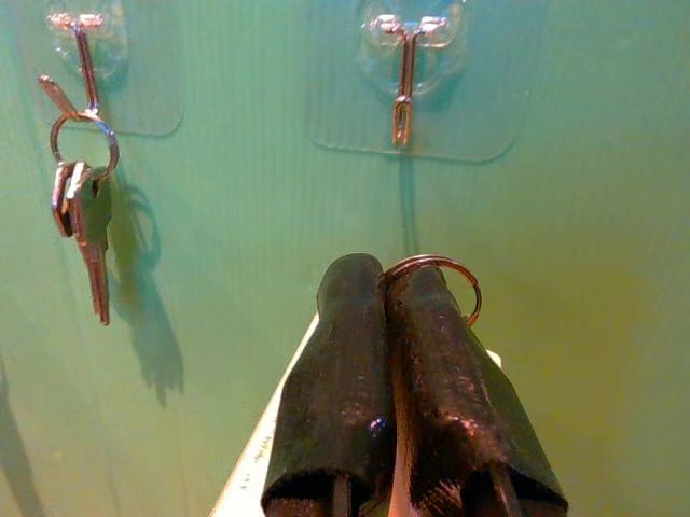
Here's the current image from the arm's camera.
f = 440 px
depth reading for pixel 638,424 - 13.2 cm.
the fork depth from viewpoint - Not found.
